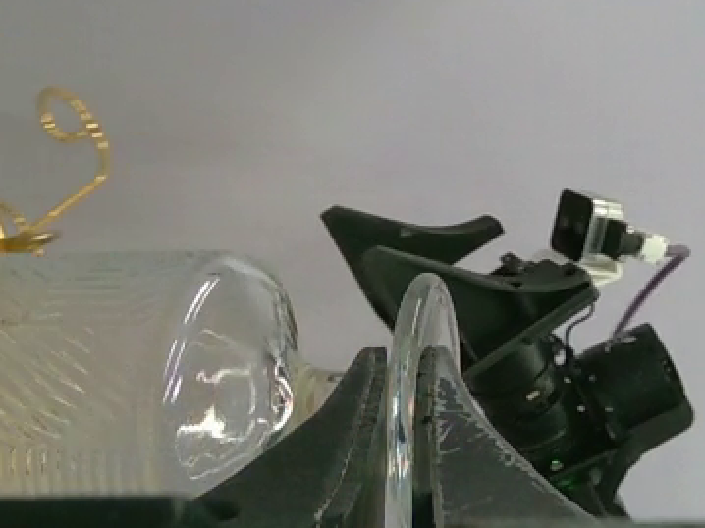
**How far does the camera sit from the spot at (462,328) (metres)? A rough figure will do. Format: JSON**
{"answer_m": 0.40}

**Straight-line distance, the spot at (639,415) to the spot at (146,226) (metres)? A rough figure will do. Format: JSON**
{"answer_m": 0.50}

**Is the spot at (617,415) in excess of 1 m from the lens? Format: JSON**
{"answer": false}

